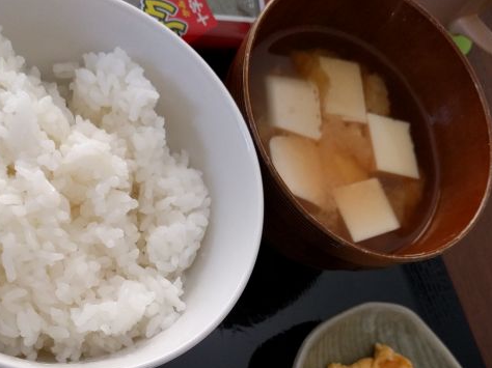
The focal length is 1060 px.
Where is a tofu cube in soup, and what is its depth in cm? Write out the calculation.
Position in the image: (299, 166)
Edges: (280, 135), (322, 205)
Apparent size = √((322 - 280)² + (205 - 135)²) = 82 px
Physical size ≈ 3.6 cm
Distance from the camera = focal length · physical size / apparent size = 1060 · 3.6 / 82 = 46.5 cm
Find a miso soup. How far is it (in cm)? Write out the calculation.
Position in the image: (346, 138)
Edges: (277, 34), (412, 239)
Apparent size = √((412 - 277)² + (239 - 34)²) = 245 px
Physical size ≈ 11.2 cm
Distance from the camera = focal length · physical size / apparent size = 1060 · 11.2 / 245 = 48.5 cm
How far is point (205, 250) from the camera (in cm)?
42.0
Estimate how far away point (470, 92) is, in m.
0.464
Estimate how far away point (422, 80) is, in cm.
48.1
